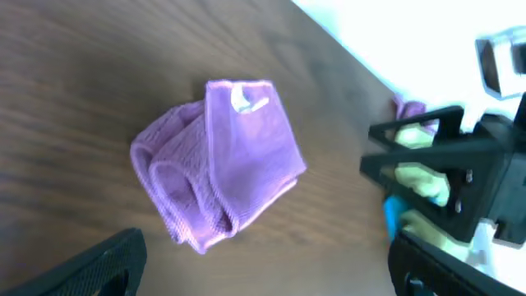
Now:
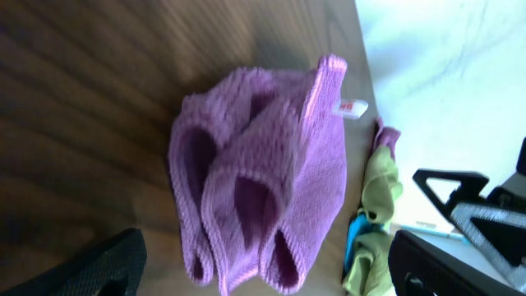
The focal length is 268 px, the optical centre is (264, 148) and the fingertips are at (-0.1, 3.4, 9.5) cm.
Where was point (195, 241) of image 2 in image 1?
[166, 216]
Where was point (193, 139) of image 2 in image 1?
[144, 156]
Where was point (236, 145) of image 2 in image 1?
[160, 150]
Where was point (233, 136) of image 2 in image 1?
[159, 146]
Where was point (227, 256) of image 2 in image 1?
[186, 220]
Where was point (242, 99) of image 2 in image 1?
[169, 124]
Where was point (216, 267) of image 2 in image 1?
[183, 230]
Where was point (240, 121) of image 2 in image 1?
[168, 136]
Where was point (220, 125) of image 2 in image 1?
[149, 142]
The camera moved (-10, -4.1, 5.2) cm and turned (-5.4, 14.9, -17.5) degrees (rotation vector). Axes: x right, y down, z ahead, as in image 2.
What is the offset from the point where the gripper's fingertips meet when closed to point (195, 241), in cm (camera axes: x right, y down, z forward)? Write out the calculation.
Match in image 1: (166, 216)
Lens distortion: small
Without the rotation = (166, 216) rotated by (5.4, -14.9, 17.5) degrees = (64, 150)
Shift in x = 64 - 195 = -131 px
Pixels from centre = 64 - 264 = -200 px
Depth = (focal length · move right - pixels from centre · move ahead) / shift = (268 · (-10) - (-200) · 5.2) / (-131) = (-2680 - (-1040)) / (-131) = -1640 / (-131) = 12.5 cm
Right of the camera = (x - centre x) · depth / focal length = (195 - 264) · 12.5 / 268 = -3.2 cm
Down from the camera = (y - centre y) · depth / focal length = (241 - 148) · 12.5 / 268 = 4.3 cm
Offset = (right, down, depth) - fingertips = (-3.2, 4.3, 12.5) - (-0.1, 3.4, 9.5) = (-3.1, 0.9, 3.0) cm
Between the fingers? no
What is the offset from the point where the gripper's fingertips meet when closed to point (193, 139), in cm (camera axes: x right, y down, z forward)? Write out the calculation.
Match in image 1: (144, 156)
Lens distortion: small
Without the rotation = (144, 156) rotated by (5.4, -14.9, 17.5) degrees = (54, 75)
Shift in x = 54 - 193 = -139 px
Pixels from centre = 54 - 264 = -210 px
Depth = (focal length · move right - pixels from centre · move ahead) / shift = (268 · (-10) - (-210) · 5.2) / (-139) = (-2680 - (-1092)) / (-139) = -1588 / (-139) = 11.4 cm
Right of the camera = (x - centre x) · depth / focal length = (193 - 264) · 11.4 / 268 = -3.0 cm
Down from the camera = (y - centre y) · depth / focal length = (139 - 148) · 11.4 / 268 = -0.4 cm
Offset = (right, down, depth) - fingertips = (-3.0, -0.4, 11.4) - (-0.1, 3.4, 9.5) = (-2.9, -3.8, 1.9) cm
Between the fingers? no
